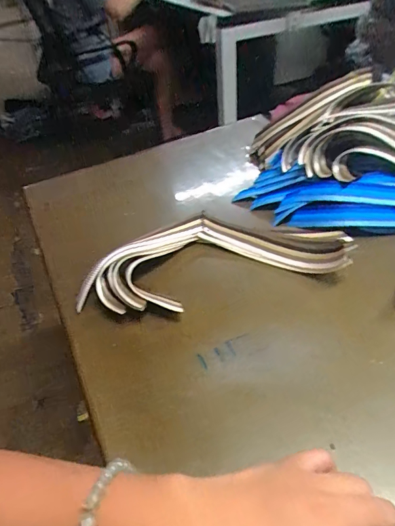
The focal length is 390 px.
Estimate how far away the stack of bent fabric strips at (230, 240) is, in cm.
42.5
